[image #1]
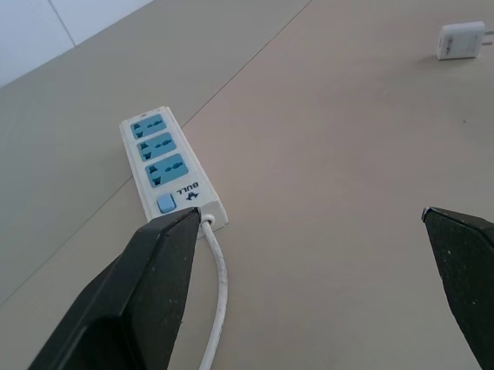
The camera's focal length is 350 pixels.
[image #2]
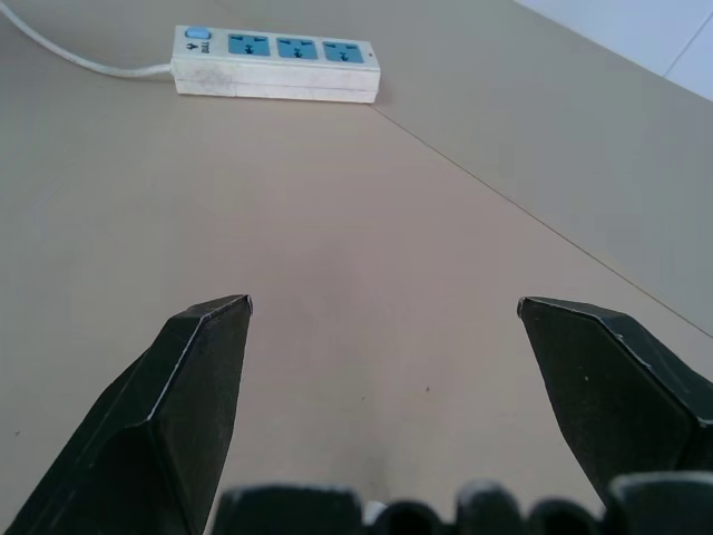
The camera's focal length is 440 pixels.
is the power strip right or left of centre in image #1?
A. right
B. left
B.
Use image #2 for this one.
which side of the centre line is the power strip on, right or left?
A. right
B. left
B.
